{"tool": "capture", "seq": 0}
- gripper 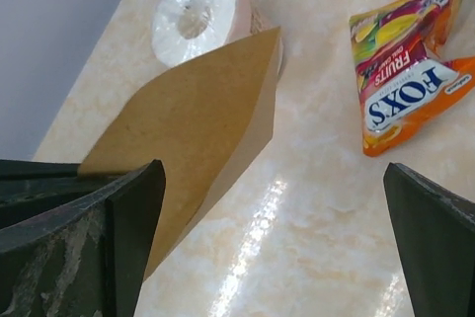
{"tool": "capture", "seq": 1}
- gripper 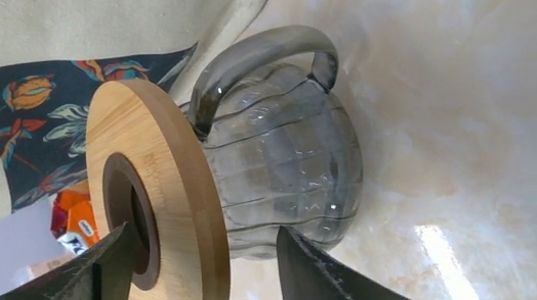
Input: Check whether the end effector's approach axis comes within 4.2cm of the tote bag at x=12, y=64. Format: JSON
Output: {"estimate": false}
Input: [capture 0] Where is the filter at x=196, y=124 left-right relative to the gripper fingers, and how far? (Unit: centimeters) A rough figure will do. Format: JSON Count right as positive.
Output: {"right_cm": -3}
